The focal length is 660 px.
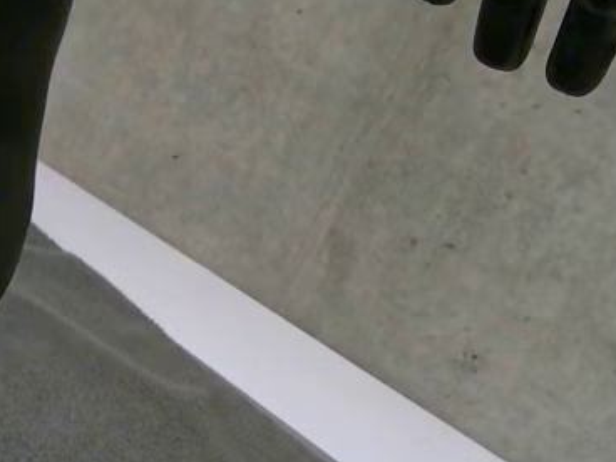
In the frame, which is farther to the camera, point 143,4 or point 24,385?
point 143,4

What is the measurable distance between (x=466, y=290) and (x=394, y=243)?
3.57 inches

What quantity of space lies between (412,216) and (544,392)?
224mm

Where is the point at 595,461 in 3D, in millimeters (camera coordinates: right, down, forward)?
(285, 229, 651)

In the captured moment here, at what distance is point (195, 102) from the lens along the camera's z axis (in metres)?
0.799

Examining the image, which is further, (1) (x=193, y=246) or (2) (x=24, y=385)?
(1) (x=193, y=246)

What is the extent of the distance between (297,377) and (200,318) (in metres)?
0.117

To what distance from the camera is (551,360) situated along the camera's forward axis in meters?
0.661

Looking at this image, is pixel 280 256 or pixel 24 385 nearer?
pixel 24 385

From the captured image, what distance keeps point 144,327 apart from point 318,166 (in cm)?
26.7

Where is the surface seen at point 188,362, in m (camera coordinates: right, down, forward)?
(-0.106, 0.116, 0.584)

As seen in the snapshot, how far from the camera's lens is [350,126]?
0.726 metres

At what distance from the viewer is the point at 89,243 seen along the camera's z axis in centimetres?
73.4

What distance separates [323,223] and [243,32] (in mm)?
243

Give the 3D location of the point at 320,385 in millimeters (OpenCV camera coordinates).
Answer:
(13, 156, 666)

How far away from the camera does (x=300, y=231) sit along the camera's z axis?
0.757m

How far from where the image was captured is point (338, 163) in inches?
28.90

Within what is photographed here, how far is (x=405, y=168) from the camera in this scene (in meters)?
0.706

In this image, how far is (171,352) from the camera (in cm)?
58.6

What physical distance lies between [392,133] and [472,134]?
85mm

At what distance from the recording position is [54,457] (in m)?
0.430
